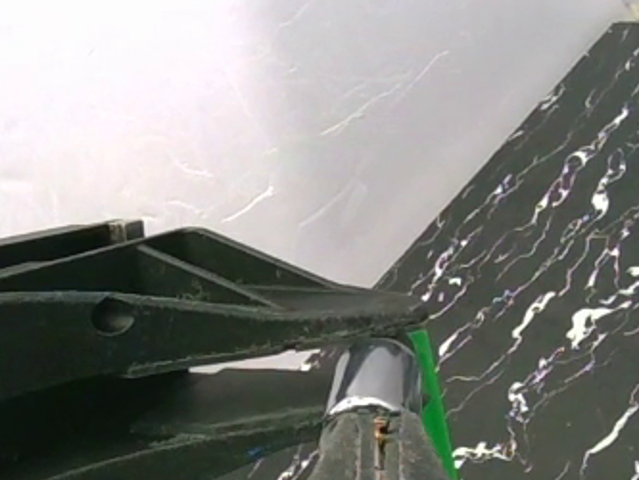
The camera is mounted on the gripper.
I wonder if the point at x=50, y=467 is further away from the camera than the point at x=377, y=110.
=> no
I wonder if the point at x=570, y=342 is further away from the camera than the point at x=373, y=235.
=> no
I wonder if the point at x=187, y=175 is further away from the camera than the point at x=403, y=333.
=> yes
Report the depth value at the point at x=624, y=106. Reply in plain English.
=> Relative to the camera, the point at x=624, y=106 sits at a depth of 80.9 centimetres.
